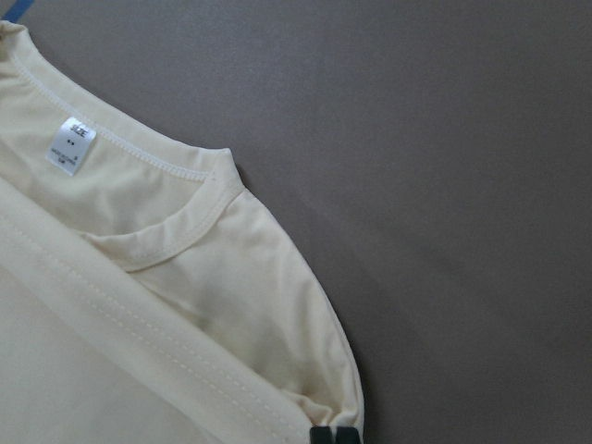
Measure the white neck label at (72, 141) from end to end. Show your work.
Physical size ≈ 2.5 cm
Endpoints: (58, 166), (83, 124)
Size in the image = sqrt((83 - 58)^2 + (166 - 124)^2) = 49 px
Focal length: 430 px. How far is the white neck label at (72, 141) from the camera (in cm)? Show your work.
Depth = focal length * physical size / size in the image = 430 * 2.5 / 49 = 21.9 cm
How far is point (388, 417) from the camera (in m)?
0.171
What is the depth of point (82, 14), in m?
0.235
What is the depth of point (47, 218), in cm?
20.4
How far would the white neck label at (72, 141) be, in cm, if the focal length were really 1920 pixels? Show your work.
Depth = focal length * physical size / size in the image = 1920 * 2.5 / 49 = 98.0 cm
